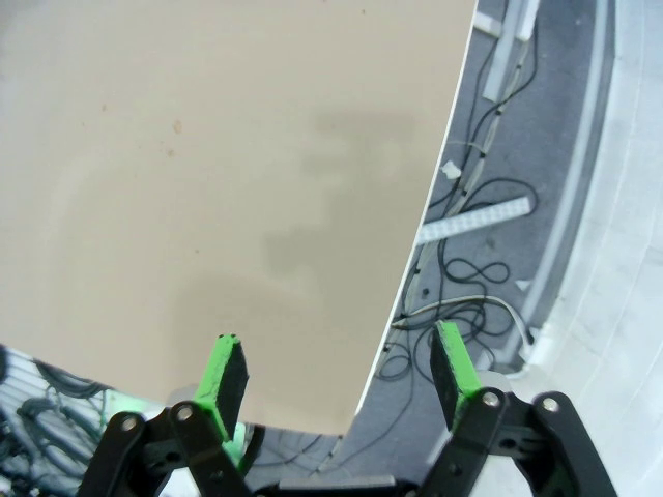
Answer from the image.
is the surface at (157, 249) further away than 8 inches from cam
Reply YES or NO.
YES
Checking: how far is the surface at (613, 224) from my camera right now? Tell me briefly.
44.5 inches, roughly.
distance camera the surface at (134, 432)
Tell me briefly.
Approximately 3.4 inches.
For this image, determine the depth of the surface at (473, 210). Tell me briefly.
51.7 inches.
